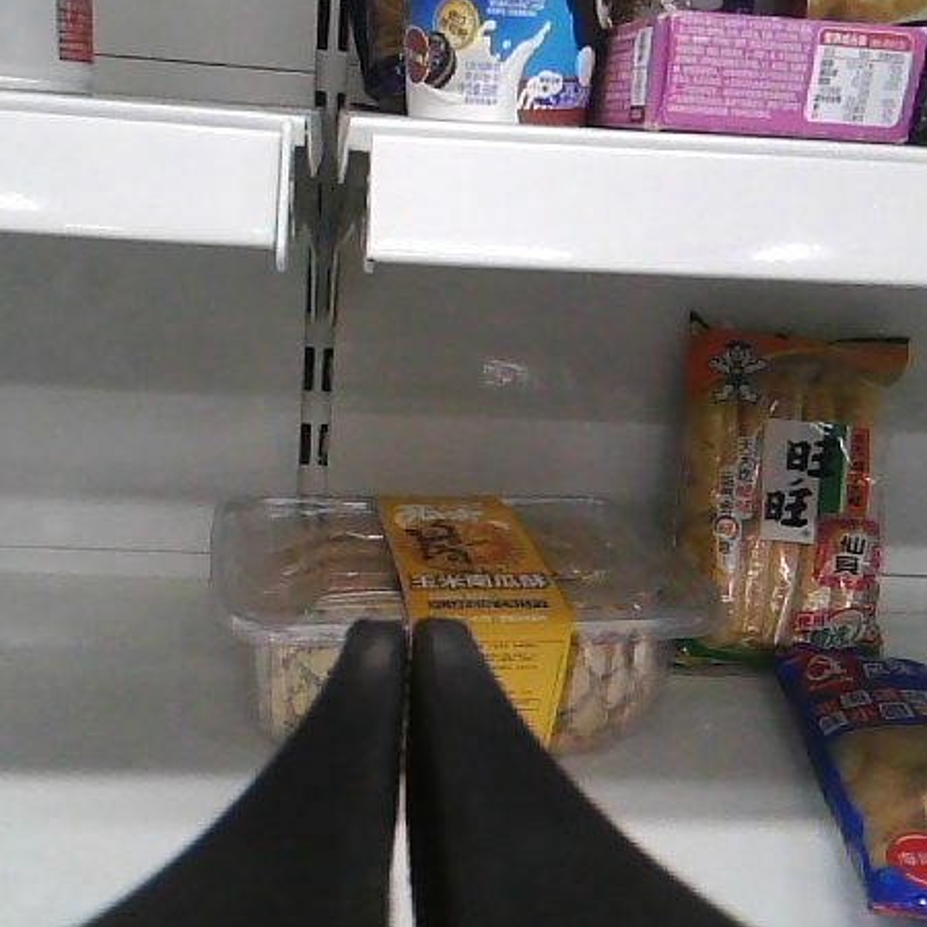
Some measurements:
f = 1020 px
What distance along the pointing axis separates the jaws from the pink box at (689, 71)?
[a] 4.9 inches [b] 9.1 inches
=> b
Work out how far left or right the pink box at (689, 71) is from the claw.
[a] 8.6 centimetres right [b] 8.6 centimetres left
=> a
